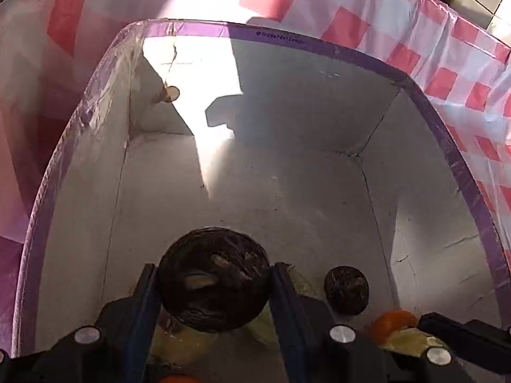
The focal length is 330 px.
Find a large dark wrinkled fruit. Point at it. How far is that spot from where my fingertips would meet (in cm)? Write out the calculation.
Where the fingertips would meet: pixel (215, 278), depth ≈ 13.1 cm
Large dark wrinkled fruit: pixel (213, 275), depth ≈ 10.5 cm
Ahead = object depth - fingertip depth = 10.5 - 13.1 = -2.6 cm
Right of the fingertips ≈ -0.1 cm
Down from the fingertips ≈ -0.8 cm
Straight-line distance = √(ahead² + right² + down²) = √((-2.6)² + (-0.1)² + (-0.8)²) = 2.7 cm
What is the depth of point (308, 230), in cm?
27.8
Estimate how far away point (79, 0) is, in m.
0.216
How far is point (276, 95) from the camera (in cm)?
28.3
